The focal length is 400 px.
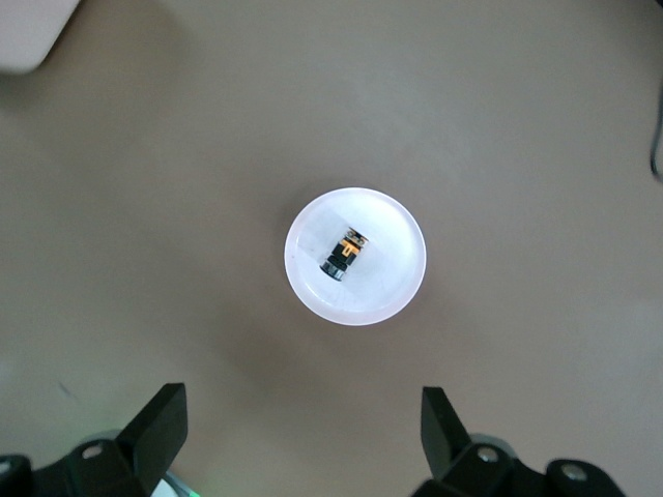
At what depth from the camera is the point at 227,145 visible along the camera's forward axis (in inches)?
20.80

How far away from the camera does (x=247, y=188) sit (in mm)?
538

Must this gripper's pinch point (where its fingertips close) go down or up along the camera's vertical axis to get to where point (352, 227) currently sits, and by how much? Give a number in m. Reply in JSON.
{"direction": "up", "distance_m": 0.090}

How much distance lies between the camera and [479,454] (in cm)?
10.5

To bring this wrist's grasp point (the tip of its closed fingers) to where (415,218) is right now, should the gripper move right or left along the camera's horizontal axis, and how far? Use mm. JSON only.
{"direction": "right", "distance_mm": 117}

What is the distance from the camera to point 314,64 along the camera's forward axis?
1.630ft

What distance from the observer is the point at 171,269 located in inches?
22.56

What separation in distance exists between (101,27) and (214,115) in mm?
184

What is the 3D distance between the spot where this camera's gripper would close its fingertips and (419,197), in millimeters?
395

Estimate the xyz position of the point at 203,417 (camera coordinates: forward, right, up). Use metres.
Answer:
(0.619, -0.203, -0.260)

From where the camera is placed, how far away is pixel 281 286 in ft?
1.842

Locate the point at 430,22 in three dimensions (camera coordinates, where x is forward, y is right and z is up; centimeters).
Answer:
(47.4, 11.5, 27.2)

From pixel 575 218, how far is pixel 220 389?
1.803 feet

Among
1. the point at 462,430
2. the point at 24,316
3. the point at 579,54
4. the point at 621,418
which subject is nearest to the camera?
the point at 462,430

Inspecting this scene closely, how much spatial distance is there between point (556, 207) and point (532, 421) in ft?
0.999

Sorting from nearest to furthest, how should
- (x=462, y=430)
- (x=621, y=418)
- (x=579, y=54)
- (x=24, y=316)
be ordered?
(x=462, y=430) < (x=579, y=54) < (x=621, y=418) < (x=24, y=316)

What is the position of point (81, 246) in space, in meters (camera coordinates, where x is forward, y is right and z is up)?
(0.580, -0.368, 0.005)

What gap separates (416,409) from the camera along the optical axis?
0.579 m

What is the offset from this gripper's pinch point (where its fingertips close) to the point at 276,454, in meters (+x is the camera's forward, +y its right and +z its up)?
(0.455, -0.079, -0.257)

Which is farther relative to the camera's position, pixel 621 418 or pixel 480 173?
pixel 621 418

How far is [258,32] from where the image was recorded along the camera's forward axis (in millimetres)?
496

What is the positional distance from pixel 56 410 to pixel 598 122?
2.918 feet

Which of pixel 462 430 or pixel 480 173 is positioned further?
pixel 480 173

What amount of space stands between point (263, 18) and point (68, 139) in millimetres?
314

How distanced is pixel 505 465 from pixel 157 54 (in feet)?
1.907

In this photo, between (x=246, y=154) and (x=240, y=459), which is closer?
(x=246, y=154)

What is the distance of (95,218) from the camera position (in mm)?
568
